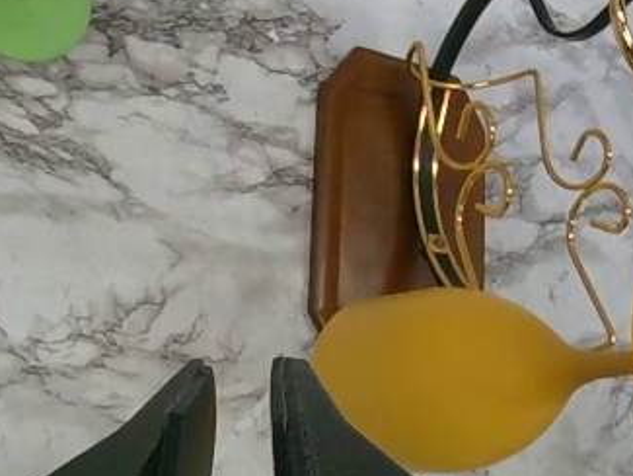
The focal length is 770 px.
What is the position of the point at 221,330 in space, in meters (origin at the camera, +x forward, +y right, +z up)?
(0.447, -0.056, -0.055)

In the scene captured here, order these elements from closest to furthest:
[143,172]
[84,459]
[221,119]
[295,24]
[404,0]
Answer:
[84,459]
[143,172]
[221,119]
[295,24]
[404,0]

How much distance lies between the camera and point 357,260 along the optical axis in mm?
487

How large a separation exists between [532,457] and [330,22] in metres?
0.34

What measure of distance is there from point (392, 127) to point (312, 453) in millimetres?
439

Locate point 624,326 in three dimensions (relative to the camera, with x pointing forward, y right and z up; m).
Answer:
(0.629, 0.250, -0.073)

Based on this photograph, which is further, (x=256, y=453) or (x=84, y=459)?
(x=256, y=453)

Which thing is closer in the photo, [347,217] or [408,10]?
[347,217]

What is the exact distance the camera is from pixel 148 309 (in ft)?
1.40

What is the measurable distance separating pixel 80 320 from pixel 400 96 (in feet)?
0.85

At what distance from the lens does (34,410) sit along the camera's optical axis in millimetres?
385

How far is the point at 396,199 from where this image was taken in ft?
1.68

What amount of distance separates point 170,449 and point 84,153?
352mm

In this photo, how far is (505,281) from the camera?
1.870ft

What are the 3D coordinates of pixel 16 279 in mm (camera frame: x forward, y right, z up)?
(391, -157, -22)

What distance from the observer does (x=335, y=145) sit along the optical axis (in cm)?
49.3

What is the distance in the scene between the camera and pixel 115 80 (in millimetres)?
436

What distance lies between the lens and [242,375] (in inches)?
17.68

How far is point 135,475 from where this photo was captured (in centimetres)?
8.5

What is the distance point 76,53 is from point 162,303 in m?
0.15

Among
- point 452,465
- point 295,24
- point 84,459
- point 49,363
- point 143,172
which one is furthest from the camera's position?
point 295,24

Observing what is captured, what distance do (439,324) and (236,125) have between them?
0.22m

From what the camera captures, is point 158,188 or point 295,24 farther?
point 295,24
